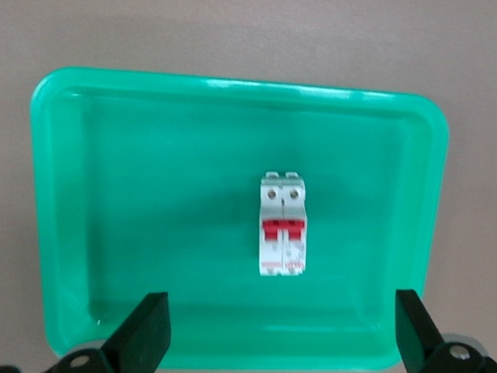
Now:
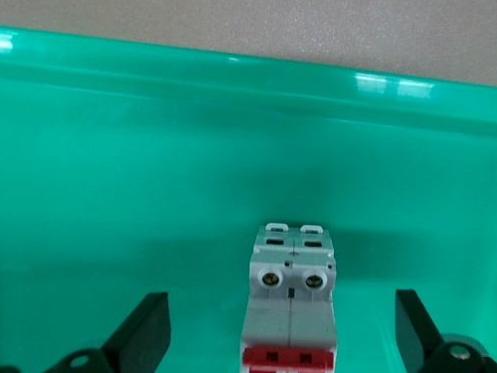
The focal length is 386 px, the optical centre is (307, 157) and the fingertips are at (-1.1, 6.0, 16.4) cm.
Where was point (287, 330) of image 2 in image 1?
[282, 214]
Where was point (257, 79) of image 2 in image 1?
[259, 92]
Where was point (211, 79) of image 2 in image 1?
[235, 92]
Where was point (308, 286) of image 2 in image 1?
[291, 197]
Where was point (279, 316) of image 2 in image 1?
[277, 211]
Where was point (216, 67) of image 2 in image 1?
[234, 86]
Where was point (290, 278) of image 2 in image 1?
[281, 194]
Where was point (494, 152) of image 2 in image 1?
[390, 126]
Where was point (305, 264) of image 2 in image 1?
[289, 185]
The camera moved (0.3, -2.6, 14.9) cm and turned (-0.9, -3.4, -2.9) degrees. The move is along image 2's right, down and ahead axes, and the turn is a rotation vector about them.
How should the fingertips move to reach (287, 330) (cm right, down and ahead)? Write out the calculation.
Same point in image 1: (282, 214)
Lens distortion: small
Corrected for the turn = (282, 214) rotated by (0.9, 3.4, 2.9) degrees = (302, 207)
Parallax in y = 207 - 330 = -123 px
Pixels from centre = 207 - 157 = 50 px
Depth = (focal length * move down - pixels from centre * move ahead) / parallax = (386 * (-2.6) - 50 * 14.9) / (-123) = (-1003.6 - 745) / (-123) = -1748.6 / (-123) = 14.2 cm
Right of the camera = (x - centre x) * depth / focal length = (287 - 307) * 14.2 / 386 = -0.7 cm
Down from the camera = (y - centre y) * depth / focal length = (330 - 157) * 14.2 / 386 = 6.4 cm
From the fingertips = (right, down, depth) - fingertips = (-0.7, 6.4, 14.2) - (-1.1, 6.0, 16.4) = (0.4, 0.4, -2.2) cm
Between the fingers? yes
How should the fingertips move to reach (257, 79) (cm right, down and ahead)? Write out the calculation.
Same point in image 1: (259, 92)
Lens distortion: small
Corrected for the turn = (259, 92) rotated by (0.9, 3.4, 2.9) degrees = (285, 84)
Parallax in x = 285 - 257 = 28 px
Pixels from centre = 285 - 307 = -22 px
Depth = (focal length * move right - pixels from centre * move ahead) / parallax = (386 * 0.3 - (-22) * 14.9) / 28 = (115.8 - (-327.8)) / 28 = 443.6 / 28 = 15.8 cm
Right of the camera = (x - centre x) * depth / focal length = (257 - 307) * 15.8 / 386 = -2.0 cm
Down from the camera = (y - centre y) * depth / focal length = (79 - 157) * 15.8 / 386 = -3.2 cm
From the fingertips = (right, down, depth) - fingertips = (-2.0, -3.2, 15.8) - (-1.1, 6.0, 16.4) = (-0.9, -9.2, -0.6) cm
Between the fingers? no
